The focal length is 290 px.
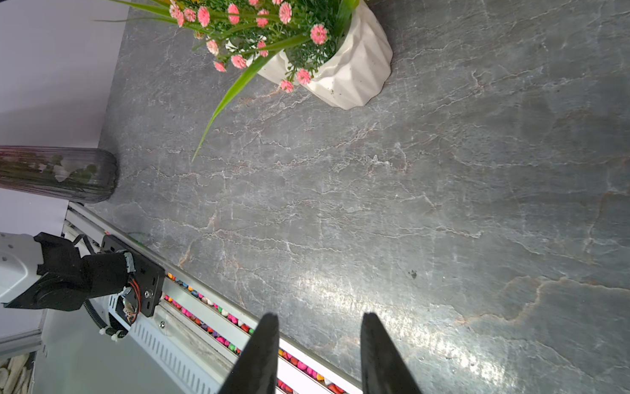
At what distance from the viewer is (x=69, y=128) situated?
0.62 metres

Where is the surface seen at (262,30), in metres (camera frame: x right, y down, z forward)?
(-0.034, -0.099, 0.174)

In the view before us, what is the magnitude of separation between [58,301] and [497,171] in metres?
0.53

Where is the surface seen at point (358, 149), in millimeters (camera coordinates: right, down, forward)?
(46, -47, 298)

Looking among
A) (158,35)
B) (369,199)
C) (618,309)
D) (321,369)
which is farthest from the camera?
(158,35)

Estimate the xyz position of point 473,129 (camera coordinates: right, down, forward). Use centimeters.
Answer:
(13.7, -5.5, 24.3)

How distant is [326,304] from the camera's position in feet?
1.01

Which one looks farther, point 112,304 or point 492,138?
point 112,304

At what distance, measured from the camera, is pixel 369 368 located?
83mm

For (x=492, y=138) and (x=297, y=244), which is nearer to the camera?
(x=492, y=138)

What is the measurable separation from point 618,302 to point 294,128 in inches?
12.02

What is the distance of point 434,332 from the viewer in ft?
0.83

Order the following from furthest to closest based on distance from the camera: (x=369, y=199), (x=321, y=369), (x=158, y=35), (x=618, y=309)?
(x=158, y=35) → (x=321, y=369) → (x=369, y=199) → (x=618, y=309)

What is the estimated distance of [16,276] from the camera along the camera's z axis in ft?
1.11

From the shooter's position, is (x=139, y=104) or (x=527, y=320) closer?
(x=527, y=320)

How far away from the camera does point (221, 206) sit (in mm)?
401

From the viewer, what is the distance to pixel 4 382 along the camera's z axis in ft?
2.15

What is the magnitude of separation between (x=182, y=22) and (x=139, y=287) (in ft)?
1.32

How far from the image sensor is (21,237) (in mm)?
362

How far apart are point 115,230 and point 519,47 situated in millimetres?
658

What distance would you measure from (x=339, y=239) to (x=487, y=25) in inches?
9.10

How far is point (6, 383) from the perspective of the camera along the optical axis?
657 millimetres

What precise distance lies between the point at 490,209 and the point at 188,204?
0.39 metres
